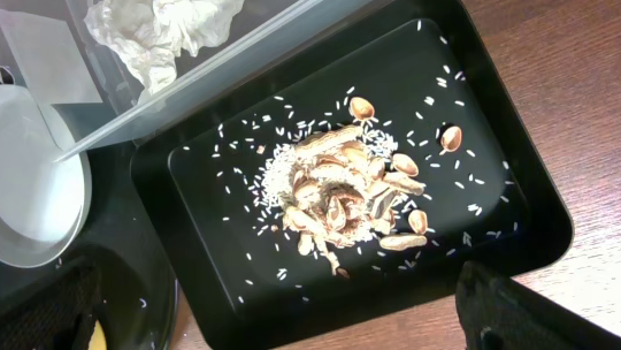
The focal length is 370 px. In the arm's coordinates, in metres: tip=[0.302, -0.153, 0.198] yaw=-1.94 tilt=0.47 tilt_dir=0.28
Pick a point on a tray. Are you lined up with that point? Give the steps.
Tray: at (413, 44)
Spot straight below the gripper: (352, 172)
Error right in the image ≈ 0.041 m
Error up in the image ≈ 0.096 m
Image right, in the arm's axes = (cos(yaw), sin(yaw)) = (cos(-1.94), sin(-1.94)) = (-0.361, -0.933)
Image up, in the arm's axes = (-sin(yaw), cos(yaw)) = (0.933, -0.361)
Move = error right × image right + error up × image up = 0.041 × (-0.361, -0.933) + 0.096 × (0.933, -0.361) = (0.075, -0.073) m
New position = tip + move = (0.302, -0.153) + (0.075, -0.073) = (0.377, -0.226) m
Distance to move = √(0.075² + (-0.073)²) = 0.105 m
Lined up (within 0.02 m)? 0.105 ≥ 0.02, so no
